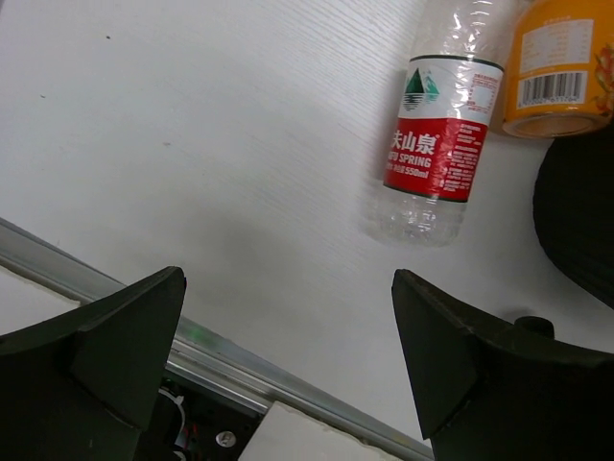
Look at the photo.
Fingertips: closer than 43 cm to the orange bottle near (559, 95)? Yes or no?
Yes

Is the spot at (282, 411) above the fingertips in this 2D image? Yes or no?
No

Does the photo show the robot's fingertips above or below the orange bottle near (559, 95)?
Below

